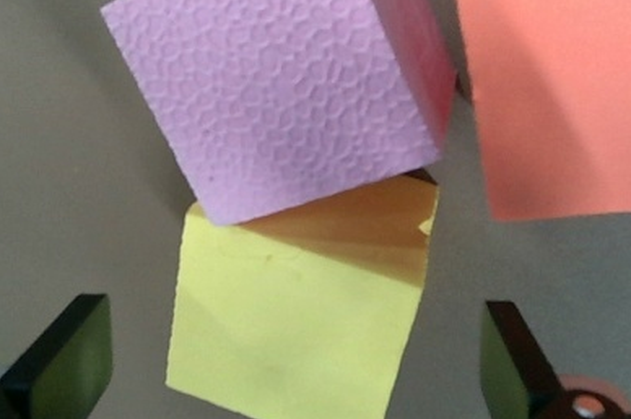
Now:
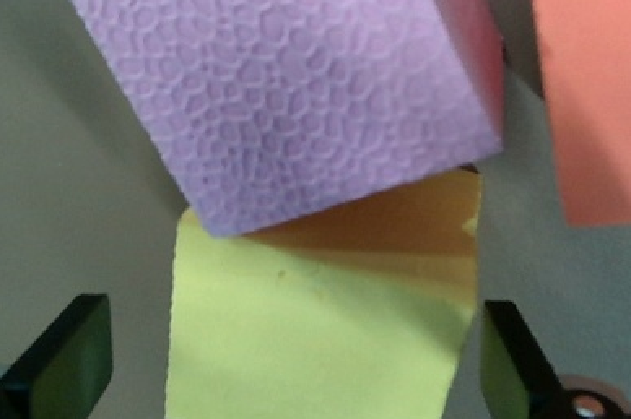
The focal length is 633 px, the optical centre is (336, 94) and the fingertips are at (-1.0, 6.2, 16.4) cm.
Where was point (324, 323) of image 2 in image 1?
[302, 300]
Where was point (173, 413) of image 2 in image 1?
[173, 378]
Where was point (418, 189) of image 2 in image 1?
[378, 190]
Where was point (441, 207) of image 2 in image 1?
[399, 208]
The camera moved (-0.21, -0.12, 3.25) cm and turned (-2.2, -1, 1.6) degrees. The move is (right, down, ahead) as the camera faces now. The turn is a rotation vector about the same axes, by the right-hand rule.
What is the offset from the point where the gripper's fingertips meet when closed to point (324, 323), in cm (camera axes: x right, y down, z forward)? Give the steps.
Same point in image 1: (302, 300)
Lens distortion: small
Without the rotation = (302, 300) rotated by (2.2, 1, -1.6) degrees = (319, 274)
Shift in y = 274 − 323 = -49 px
Pixels from centre = 274 − 94 = 180 px
Depth = (focal length × move down − pixels from centre × move ahead) ÷ shift = (633 × (-0.12) − 180 × 3.25) ÷ (-49) = (-75.96 − 585) ÷ (-49) = -660.96 ÷ (-49) = 13.5 cm
Right of the camera = (x − centre x) × depth ÷ focal length = (324 − 336) × 13.5 ÷ 633 = -0.3 cm
Down from the camera = (y − centre y) × depth ÷ focal length = (323 − 94) × 13.5 ÷ 633 = 4.9 cm
From the fingertips = (right, down, depth) − fingertips = (-0.3, 4.9, 13.5) − (-1.0, 6.2, 16.4) = (0.7, -1.3, -2.9) cm
Would closing now pinch that exact spot? maybe
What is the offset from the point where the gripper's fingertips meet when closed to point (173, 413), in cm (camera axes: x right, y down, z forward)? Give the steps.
Same point in image 1: (173, 378)
Lens distortion: small
Without the rotation = (173, 378) rotated by (2.2, 1, -1.6) degrees = (195, 352)
Shift in y = 352 − 413 = -61 px
Pixels from centre = 352 − 94 = 258 px
Depth = (focal length × move down − pixels from centre × move ahead) ÷ shift = (633 × (-0.12) − 258 × 3.25) ÷ (-61) = (-75.96 − 838.5) ÷ (-61) = -914.46 ÷ (-61) = 15.0 cm
Right of the camera = (x − centre x) × depth ÷ focal length = (173 − 336) × 15.0 ÷ 633 = -3.9 cm
Down from the camera = (y − centre y) × depth ÷ focal length = (413 − 94) × 15.0 ÷ 633 = 7.6 cm
From the fingertips = (right, down, depth) − fingertips = (-3.9, 7.6, 15.0) − (-1.0, 6.2, 16.4) = (-2.9, 1.4, -1.4) cm
Would closing now pinch that exact spot? maybe
